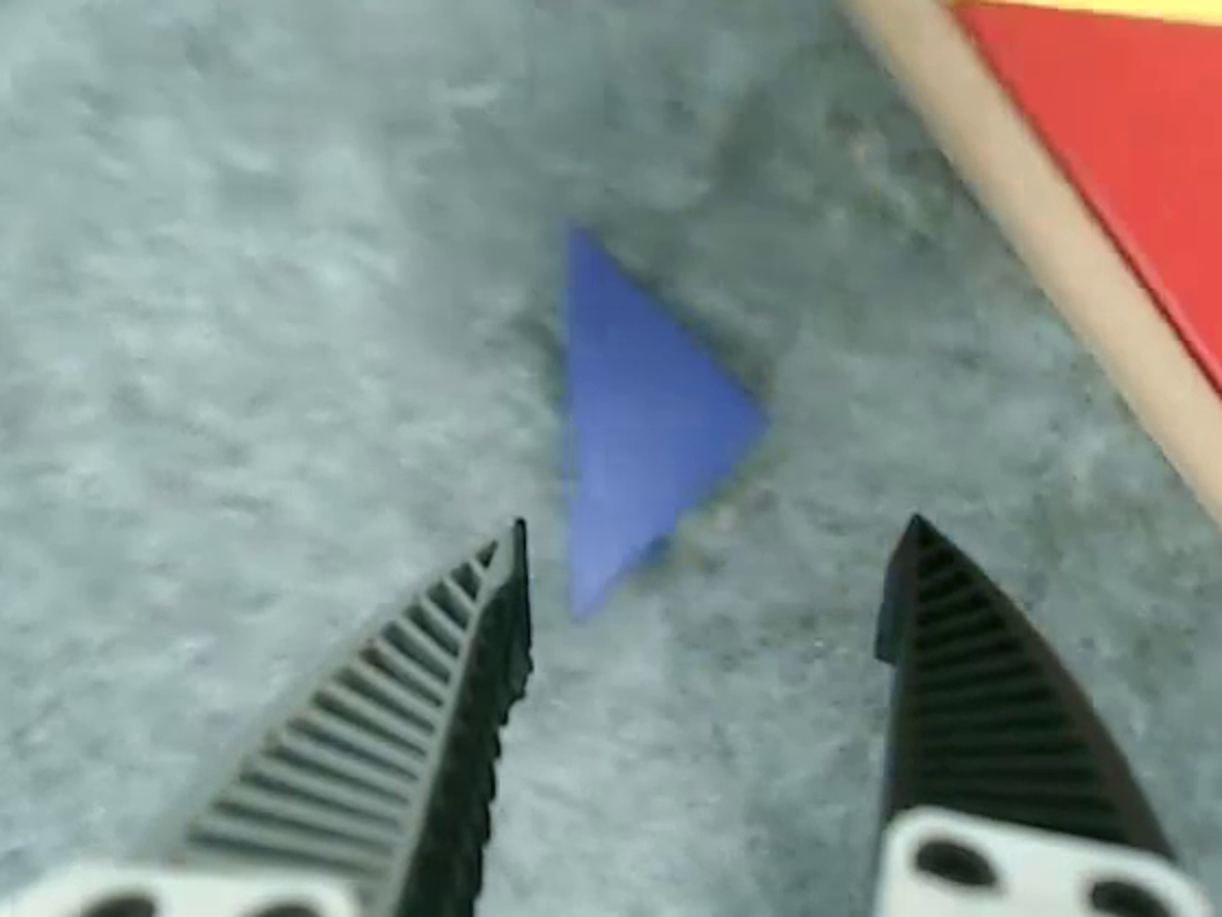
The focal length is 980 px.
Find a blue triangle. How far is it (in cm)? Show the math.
Pixel: (666, 422)
Opposite edges: (573, 422), (763, 420)
Size in the image = sqrt((763 - 573)**2 + (422 - 420)**2) = 190 px
Physical size ~ 3.1 cm
Depth = focal length * physical size / size in the image = 980 * 3.1 / 190 = 16.0 cm
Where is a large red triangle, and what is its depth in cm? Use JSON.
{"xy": [1194, 132], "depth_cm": 15.0}
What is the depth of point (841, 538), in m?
0.18
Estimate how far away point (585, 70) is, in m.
0.16
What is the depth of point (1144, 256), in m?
0.15
